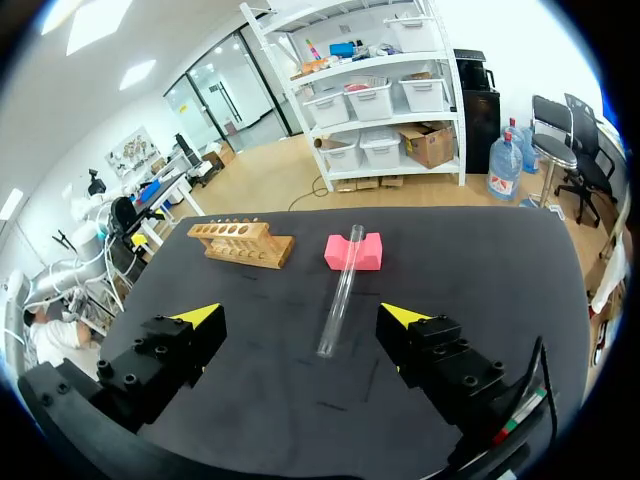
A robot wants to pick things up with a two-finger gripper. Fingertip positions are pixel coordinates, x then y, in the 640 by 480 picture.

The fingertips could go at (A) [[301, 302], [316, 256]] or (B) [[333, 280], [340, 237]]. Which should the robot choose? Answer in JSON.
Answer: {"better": "B", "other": "misses"}

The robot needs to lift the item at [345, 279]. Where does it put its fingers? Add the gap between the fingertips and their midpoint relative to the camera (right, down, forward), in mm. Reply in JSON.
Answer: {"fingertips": [[329, 291], [359, 292]], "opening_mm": 44, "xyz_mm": [54, 86, 294]}

